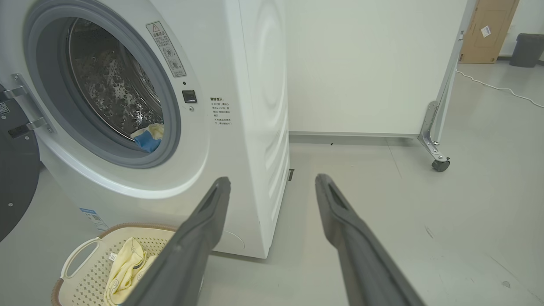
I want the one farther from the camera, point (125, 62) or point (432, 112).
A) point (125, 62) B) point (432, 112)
B)

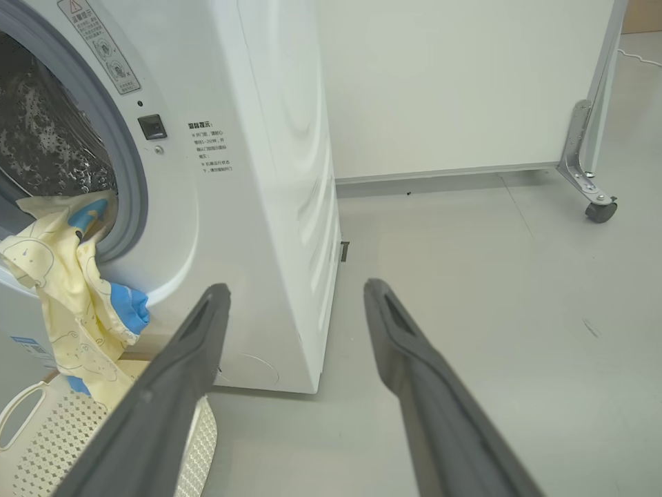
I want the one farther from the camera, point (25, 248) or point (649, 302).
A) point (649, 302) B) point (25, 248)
A)

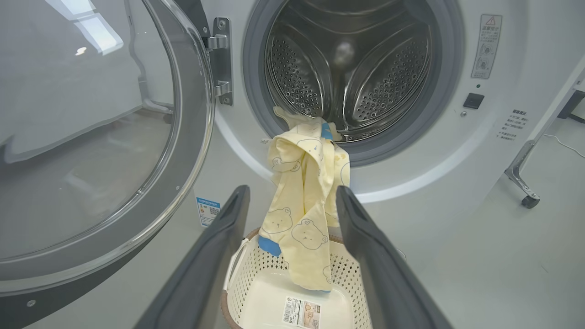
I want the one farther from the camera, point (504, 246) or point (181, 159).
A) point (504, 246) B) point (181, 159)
A)

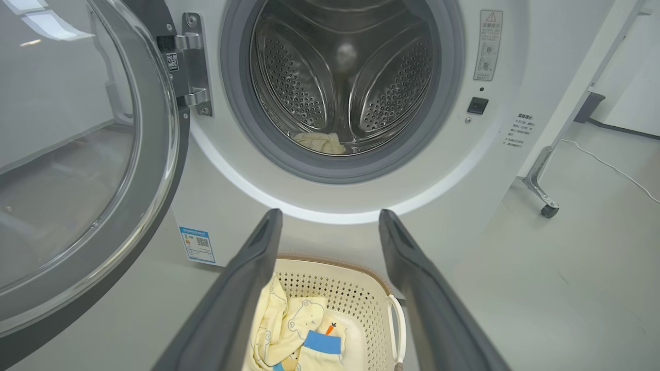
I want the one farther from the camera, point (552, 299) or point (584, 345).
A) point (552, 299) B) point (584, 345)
A)

